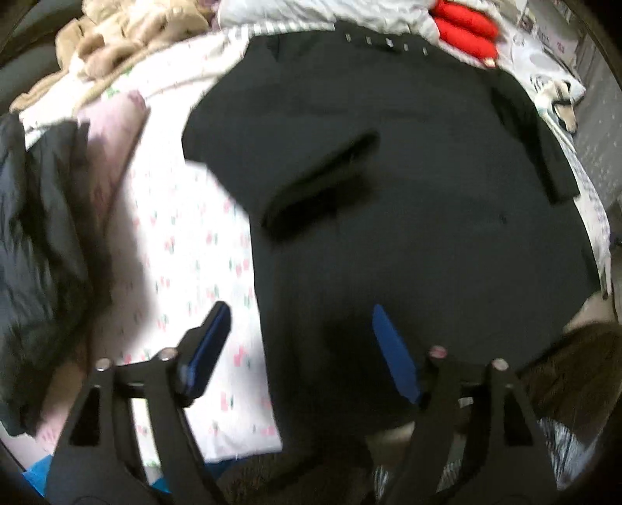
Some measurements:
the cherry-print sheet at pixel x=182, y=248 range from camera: 8.5 in
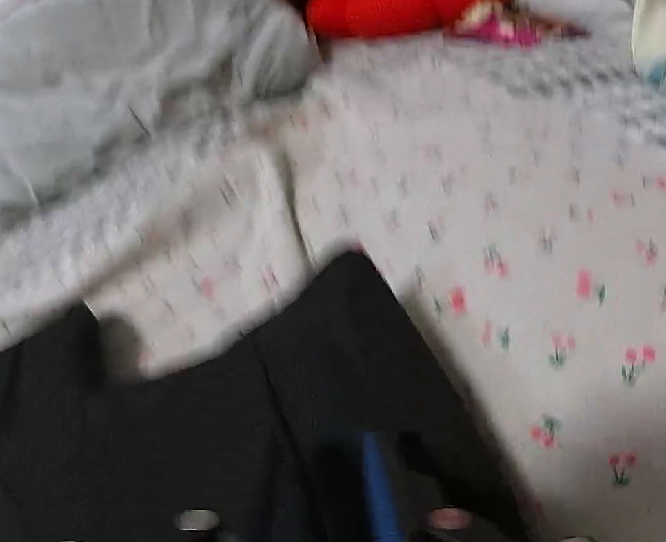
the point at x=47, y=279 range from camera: 14.0 in
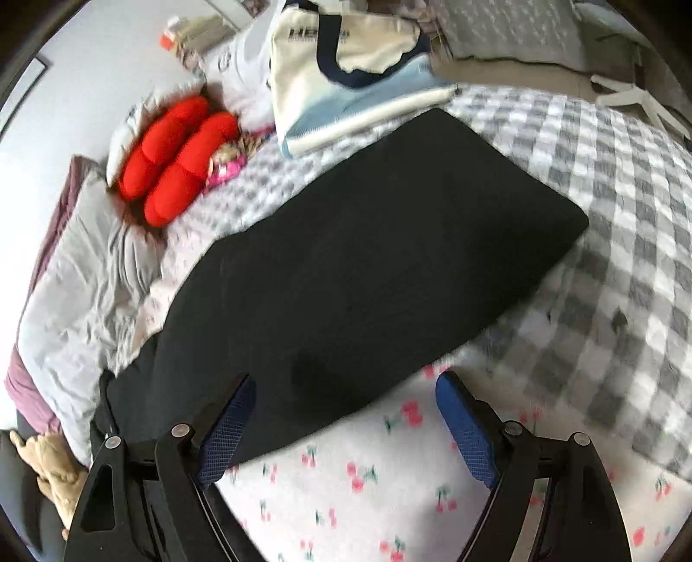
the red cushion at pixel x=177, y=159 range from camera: 19.0 in
